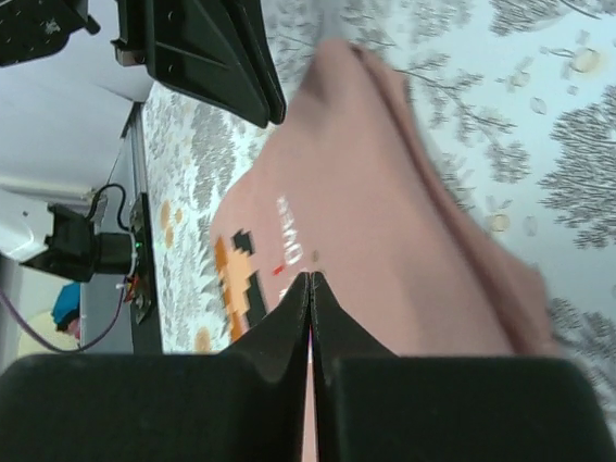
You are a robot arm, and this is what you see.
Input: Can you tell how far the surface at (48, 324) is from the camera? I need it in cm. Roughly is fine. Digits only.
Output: 226
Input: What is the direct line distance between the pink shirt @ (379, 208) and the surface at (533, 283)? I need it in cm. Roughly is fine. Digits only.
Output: 8
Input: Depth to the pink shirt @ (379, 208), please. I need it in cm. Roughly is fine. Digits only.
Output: 21
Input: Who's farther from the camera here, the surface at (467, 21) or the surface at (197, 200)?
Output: surface at (197, 200)
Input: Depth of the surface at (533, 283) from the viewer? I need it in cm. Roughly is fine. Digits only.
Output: 17
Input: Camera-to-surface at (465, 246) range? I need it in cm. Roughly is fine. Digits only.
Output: 20
